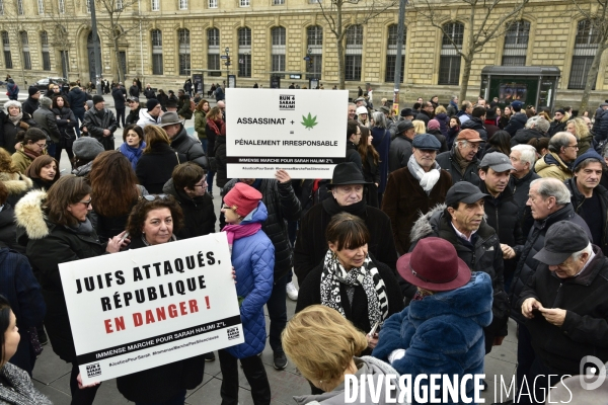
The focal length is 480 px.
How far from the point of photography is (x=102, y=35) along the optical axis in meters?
44.8

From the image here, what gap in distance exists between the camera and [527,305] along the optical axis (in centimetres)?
293

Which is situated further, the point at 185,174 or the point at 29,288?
the point at 185,174

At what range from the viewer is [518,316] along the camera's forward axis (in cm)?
343

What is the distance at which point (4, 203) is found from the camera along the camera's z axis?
365 centimetres

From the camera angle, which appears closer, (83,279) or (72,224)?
(83,279)

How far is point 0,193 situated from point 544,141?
20.3 feet

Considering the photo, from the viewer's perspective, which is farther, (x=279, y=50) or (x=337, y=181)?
(x=279, y=50)

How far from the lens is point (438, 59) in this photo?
3098 cm

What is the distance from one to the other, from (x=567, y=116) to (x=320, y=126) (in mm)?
9940

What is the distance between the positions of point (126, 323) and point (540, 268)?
257 centimetres

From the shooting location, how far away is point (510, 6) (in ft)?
92.5

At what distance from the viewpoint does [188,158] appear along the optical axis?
242 inches

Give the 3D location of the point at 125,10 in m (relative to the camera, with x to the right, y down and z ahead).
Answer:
(-16.44, -17.65, 43.78)

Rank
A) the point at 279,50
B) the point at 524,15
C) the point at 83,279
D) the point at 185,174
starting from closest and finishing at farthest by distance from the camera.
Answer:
the point at 83,279
the point at 185,174
the point at 524,15
the point at 279,50

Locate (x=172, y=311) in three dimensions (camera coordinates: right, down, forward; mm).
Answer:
(-761, 632, 2764)

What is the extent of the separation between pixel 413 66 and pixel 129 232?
104 feet

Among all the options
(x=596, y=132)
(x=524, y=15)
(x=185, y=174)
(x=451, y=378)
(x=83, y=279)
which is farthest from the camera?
(x=524, y=15)

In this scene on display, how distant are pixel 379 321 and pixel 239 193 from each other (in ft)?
4.00

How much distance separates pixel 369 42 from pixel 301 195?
29905mm

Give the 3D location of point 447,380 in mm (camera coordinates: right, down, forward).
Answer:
(634, 787, 2107)

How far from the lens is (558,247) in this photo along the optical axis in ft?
9.09

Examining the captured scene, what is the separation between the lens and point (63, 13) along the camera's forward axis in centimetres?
4697
